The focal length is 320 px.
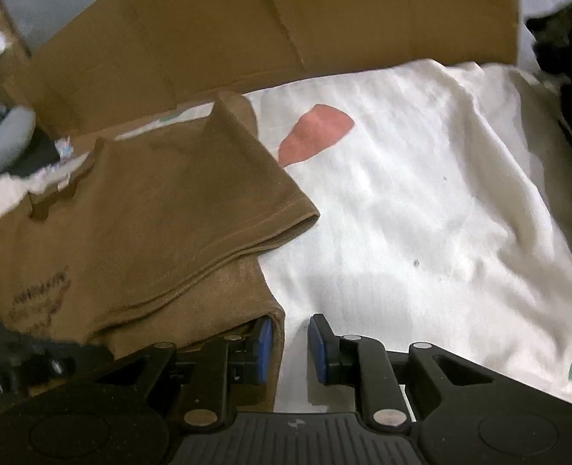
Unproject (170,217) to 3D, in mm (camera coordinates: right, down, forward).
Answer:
(-83, -11, 222)

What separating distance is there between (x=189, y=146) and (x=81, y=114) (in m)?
0.421

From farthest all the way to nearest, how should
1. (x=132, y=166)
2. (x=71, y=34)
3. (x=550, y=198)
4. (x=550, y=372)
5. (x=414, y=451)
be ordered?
(x=71, y=34) → (x=132, y=166) → (x=550, y=198) → (x=550, y=372) → (x=414, y=451)

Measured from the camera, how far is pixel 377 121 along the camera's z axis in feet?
0.761

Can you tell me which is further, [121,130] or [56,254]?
[121,130]

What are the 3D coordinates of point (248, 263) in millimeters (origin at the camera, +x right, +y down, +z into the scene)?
(-21, 17, 176)

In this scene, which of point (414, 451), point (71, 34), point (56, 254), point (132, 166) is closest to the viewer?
point (414, 451)

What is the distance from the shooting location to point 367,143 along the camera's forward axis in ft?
0.721

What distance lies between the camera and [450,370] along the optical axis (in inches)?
2.89

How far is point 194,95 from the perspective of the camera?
40.3cm

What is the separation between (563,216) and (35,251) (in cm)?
45.7

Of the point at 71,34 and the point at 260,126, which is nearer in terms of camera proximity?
the point at 260,126

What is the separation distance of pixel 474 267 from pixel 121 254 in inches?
8.94

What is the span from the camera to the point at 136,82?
16.23 inches

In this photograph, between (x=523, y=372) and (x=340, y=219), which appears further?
(x=340, y=219)

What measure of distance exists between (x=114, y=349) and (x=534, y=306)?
0.216 metres

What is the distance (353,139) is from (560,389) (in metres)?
0.204

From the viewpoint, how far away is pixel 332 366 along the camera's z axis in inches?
3.59

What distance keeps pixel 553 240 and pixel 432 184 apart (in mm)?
83

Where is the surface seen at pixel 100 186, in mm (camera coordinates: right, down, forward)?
(-193, -50, 296)

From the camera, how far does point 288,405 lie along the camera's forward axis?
0.402ft

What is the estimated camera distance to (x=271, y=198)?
0.198 metres

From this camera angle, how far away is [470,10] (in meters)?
0.202
